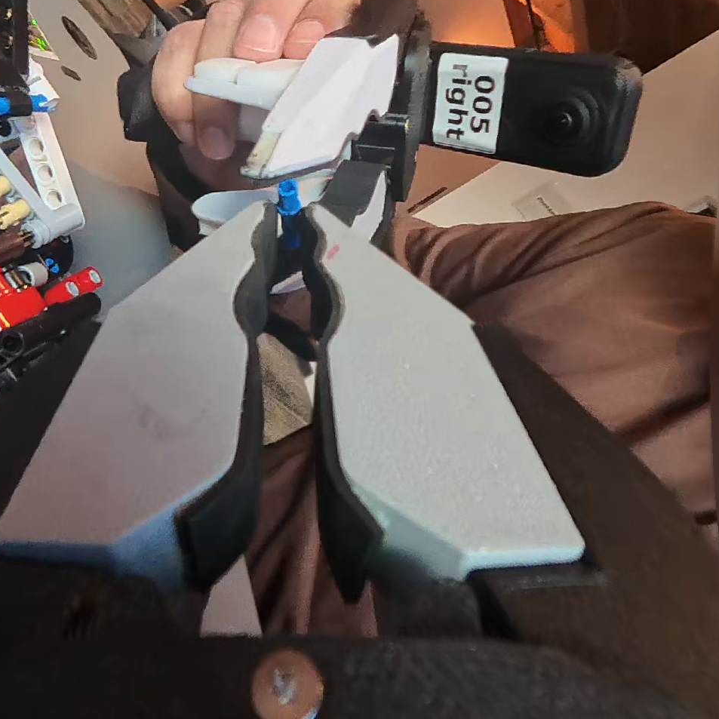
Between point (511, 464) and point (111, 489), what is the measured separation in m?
0.05

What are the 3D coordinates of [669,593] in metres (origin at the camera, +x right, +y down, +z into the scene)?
(0.030, 0.022, 0.069)

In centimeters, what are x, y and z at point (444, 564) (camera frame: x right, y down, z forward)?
(0.9, 2.1, 6.9)

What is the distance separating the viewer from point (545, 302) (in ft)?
1.26

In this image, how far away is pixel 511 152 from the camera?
0.825ft

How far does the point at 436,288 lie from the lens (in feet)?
1.47

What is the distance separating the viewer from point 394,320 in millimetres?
97

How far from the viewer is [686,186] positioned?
285.0cm

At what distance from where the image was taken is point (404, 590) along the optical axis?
2.99 inches

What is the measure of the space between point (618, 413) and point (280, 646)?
30.7 cm

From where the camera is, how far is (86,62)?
0.37 m

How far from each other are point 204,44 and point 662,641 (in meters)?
0.23

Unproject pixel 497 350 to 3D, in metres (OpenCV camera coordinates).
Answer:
(0.020, -0.002, 0.094)

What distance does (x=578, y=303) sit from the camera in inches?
14.88

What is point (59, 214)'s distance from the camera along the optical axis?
15.9 centimetres
